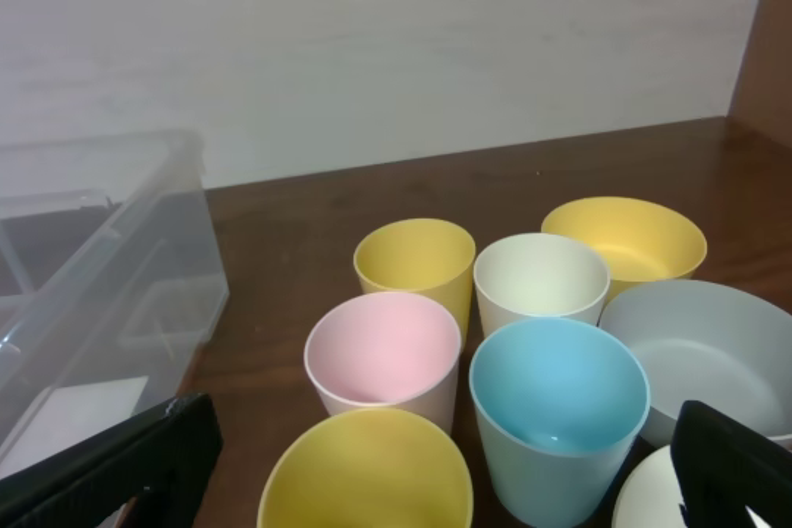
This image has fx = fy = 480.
Q: Suppose another picture is butted against this photo's right edge. Is the blue cup @ column 558, row 382 nearer that shared border than the opposite edge?
A: yes
Q: If a cloth were dragged sideways across the view toward the right, which would be the final one it met, the yellow cup @ column 373, row 471 or the blue cup @ column 558, row 382?
A: the blue cup
